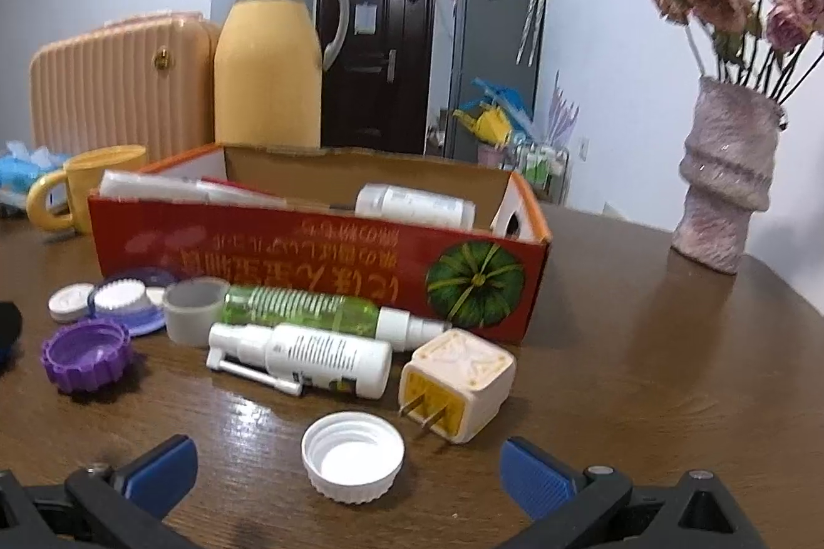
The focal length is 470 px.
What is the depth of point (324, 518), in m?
0.17
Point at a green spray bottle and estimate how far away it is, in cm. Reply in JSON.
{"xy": [311, 307], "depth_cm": 25.2}
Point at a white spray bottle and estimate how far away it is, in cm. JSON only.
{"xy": [305, 351], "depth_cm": 22.7}
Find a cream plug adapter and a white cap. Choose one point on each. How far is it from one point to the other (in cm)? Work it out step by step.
Cream plug adapter: at (459, 379), depth ≈ 20.0 cm
White cap: at (351, 457), depth ≈ 18.8 cm
Gap across the image ≈ 5.6 cm
Depth gap = 20.0 − 18.8 = 1.2 cm
Total distance = √(gap across the image² + depth gap²) = √(5.6² + 1.2²) = 5.7 cm
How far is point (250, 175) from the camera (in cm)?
50.2
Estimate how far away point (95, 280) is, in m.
0.34
